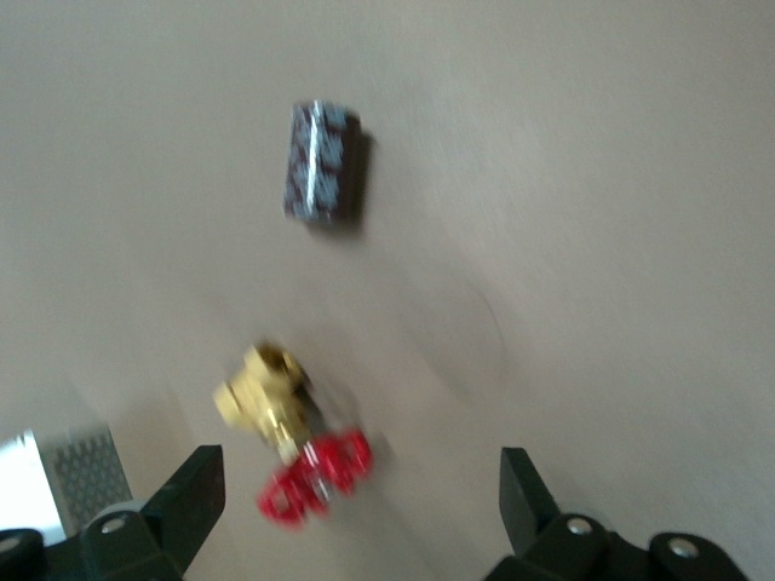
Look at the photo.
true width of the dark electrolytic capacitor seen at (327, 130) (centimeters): 2.8
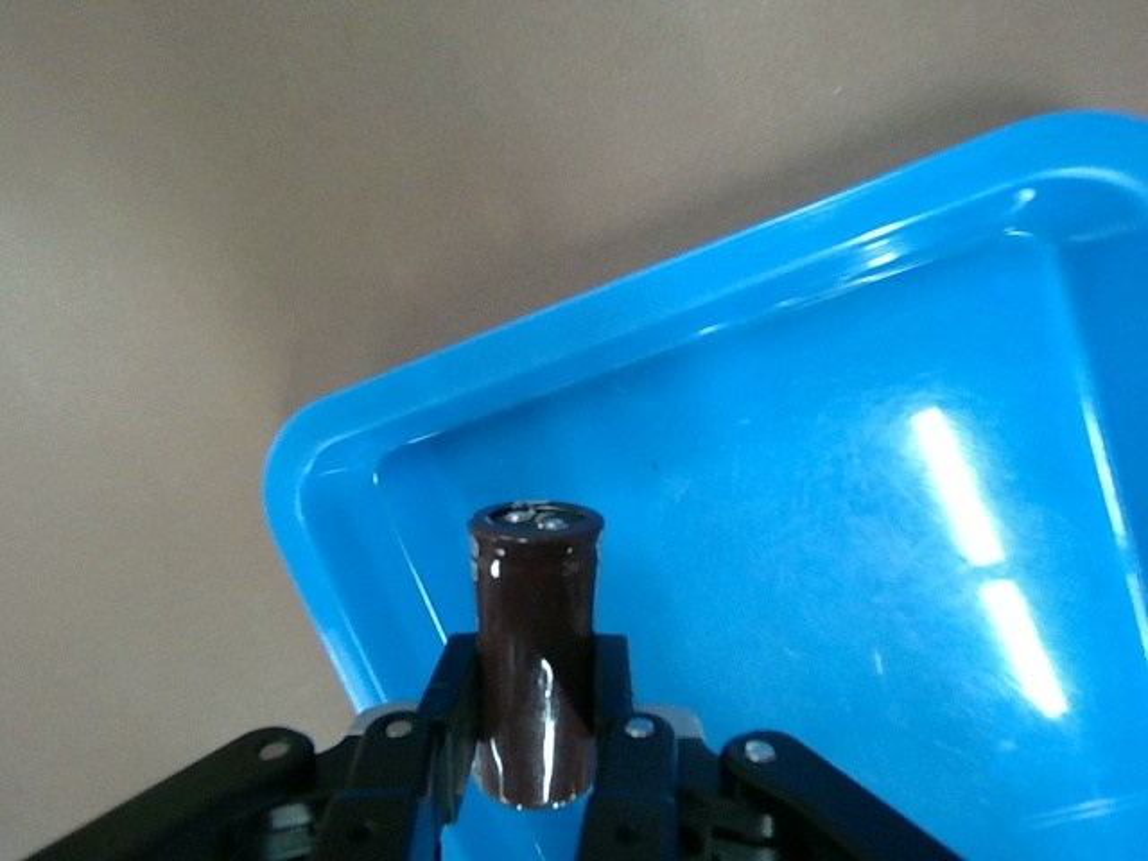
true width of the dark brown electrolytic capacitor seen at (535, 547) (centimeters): 2.4
